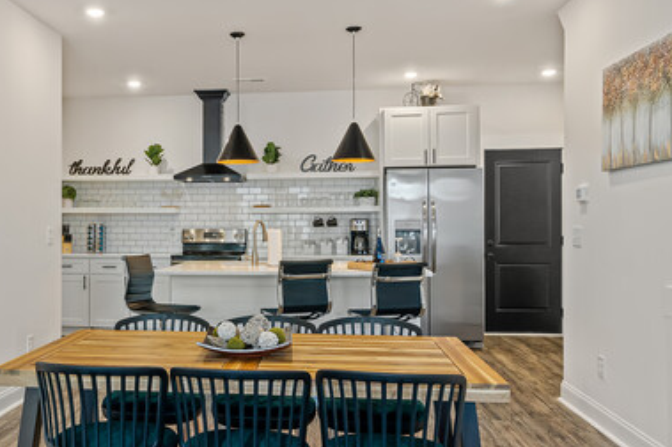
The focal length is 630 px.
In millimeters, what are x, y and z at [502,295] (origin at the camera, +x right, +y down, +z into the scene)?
(1817, 805, 7353)

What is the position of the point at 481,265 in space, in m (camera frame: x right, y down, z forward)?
(1.45, 0.43, 6.70)

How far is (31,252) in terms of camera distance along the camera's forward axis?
433 cm

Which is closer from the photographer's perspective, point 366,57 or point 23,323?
point 23,323

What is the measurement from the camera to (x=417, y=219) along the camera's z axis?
6.69 m

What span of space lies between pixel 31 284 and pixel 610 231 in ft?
12.7

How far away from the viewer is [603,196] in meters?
4.14

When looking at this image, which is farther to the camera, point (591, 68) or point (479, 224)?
point (479, 224)

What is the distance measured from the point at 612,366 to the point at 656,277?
2.42 feet

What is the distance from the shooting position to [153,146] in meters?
7.21

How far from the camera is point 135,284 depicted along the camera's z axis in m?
4.87

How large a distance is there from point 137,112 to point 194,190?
1.20 m

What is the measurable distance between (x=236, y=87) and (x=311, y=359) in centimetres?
533

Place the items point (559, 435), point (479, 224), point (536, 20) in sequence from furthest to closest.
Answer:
point (479, 224) → point (536, 20) → point (559, 435)

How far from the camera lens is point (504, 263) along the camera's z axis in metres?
7.35

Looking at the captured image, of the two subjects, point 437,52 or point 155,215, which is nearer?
point 437,52

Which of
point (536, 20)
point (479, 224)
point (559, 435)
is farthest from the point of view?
point (479, 224)

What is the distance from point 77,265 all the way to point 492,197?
4764 mm

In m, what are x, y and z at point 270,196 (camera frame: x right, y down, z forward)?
(-0.80, -0.33, 7.50)

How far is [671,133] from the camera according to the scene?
336cm

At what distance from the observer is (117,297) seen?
22.4ft

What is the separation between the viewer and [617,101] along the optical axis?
3.91m

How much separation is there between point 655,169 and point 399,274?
67.7 inches
